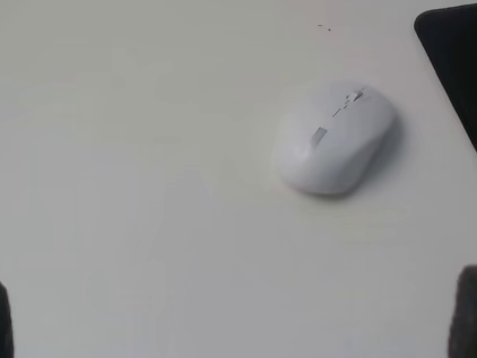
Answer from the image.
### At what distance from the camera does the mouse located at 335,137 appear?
46.0 centimeters

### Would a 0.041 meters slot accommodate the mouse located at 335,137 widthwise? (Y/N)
N

